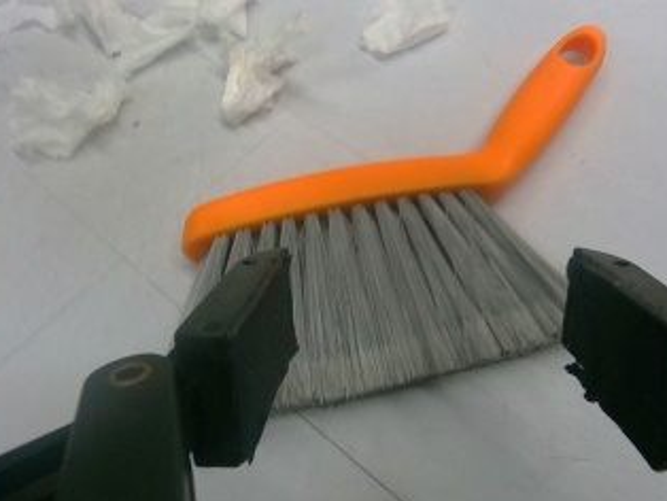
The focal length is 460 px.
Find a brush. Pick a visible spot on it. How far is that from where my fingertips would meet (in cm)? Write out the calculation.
Where the fingertips would meet: at (424, 281), depth ≈ 11.2 cm
Brush: at (428, 294), depth ≈ 14.9 cm
Forward = object depth - fingertip depth = 14.9 - 11.2 = 3.7 cm
Right of the fingertips ≈ 0.4 cm
Down from the fingertips ≈ 0.6 cm
Straight-line distance = √(forward² + right² + down²) = √(3.7² + 0.4² + 0.6²) = 3.8 cm
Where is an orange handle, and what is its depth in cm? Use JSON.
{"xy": [483, 170], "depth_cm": 16.9}
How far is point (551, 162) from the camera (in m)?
0.194
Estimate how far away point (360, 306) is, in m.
0.148
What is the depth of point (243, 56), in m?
0.201
